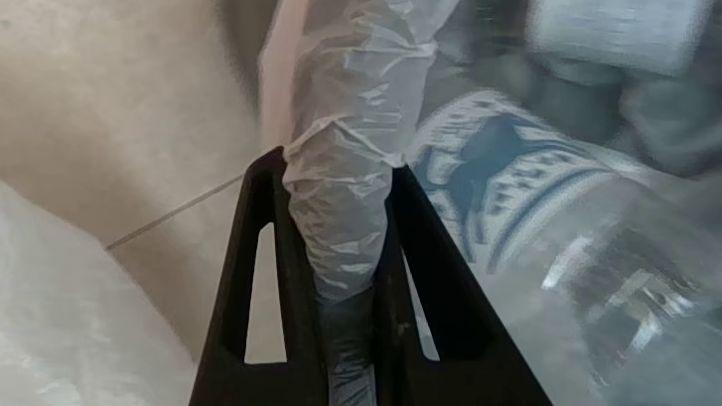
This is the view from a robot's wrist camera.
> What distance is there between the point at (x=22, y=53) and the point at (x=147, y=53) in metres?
0.07 m.
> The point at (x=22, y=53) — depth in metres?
0.35 m.
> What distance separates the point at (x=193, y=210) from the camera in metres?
0.40 m.
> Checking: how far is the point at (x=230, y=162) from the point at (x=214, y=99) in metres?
0.04 m.
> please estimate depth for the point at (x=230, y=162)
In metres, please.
0.40 m.
